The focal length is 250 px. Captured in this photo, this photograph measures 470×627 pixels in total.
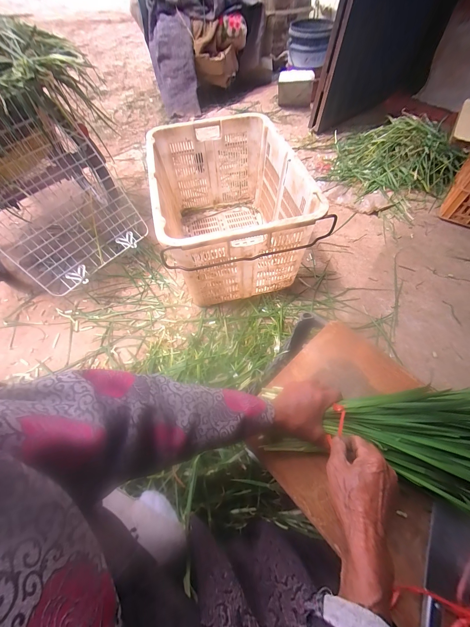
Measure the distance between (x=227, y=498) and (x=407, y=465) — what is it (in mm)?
397

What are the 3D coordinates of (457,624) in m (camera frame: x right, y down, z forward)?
(0.304, 0.425, 0.339)

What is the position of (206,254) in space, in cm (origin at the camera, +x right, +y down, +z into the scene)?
(-8.2, -16.7, 70.5)

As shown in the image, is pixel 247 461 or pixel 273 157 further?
pixel 273 157

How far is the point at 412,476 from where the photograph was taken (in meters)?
0.377

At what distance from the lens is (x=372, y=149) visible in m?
1.431

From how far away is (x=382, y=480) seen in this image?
29.4 cm

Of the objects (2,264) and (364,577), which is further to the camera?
(2,264)

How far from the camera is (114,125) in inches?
79.03

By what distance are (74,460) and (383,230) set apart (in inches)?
55.73

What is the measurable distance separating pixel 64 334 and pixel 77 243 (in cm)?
34.4

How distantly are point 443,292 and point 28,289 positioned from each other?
1747 millimetres

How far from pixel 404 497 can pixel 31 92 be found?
1.330 meters

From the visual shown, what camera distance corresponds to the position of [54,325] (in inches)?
38.29

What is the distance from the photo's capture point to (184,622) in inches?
9.97

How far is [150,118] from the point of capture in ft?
6.547

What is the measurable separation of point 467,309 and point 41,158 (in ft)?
5.363

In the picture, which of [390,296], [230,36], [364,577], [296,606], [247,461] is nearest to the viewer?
[364,577]

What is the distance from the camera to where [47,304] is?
3.338ft

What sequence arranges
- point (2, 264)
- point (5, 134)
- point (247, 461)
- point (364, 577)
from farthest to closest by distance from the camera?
point (2, 264), point (5, 134), point (247, 461), point (364, 577)

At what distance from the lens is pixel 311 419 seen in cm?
39.3

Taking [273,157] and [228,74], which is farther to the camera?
[228,74]

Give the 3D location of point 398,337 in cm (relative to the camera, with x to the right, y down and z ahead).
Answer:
(60.1, 8.9, 90.9)
